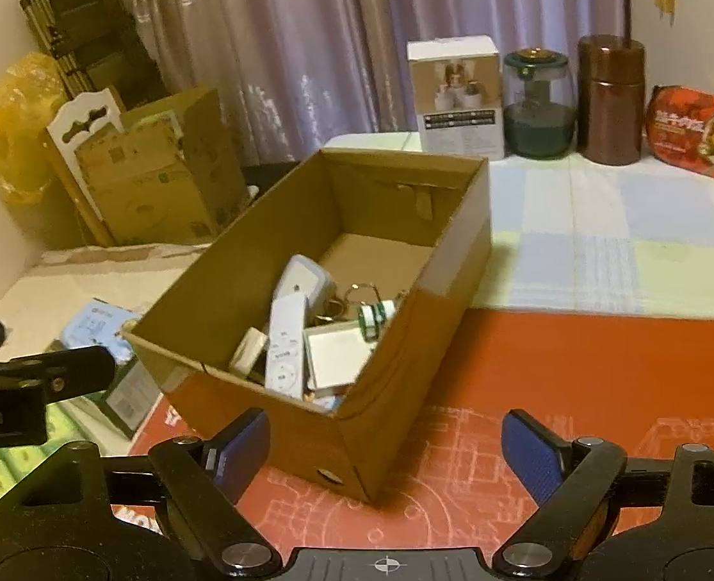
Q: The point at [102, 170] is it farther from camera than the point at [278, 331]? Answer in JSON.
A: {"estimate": true}
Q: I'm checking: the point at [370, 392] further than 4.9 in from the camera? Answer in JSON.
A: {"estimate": true}
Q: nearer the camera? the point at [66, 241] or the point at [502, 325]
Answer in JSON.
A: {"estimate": "point at [502, 325]"}
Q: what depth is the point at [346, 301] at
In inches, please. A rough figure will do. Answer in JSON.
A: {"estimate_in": 21}
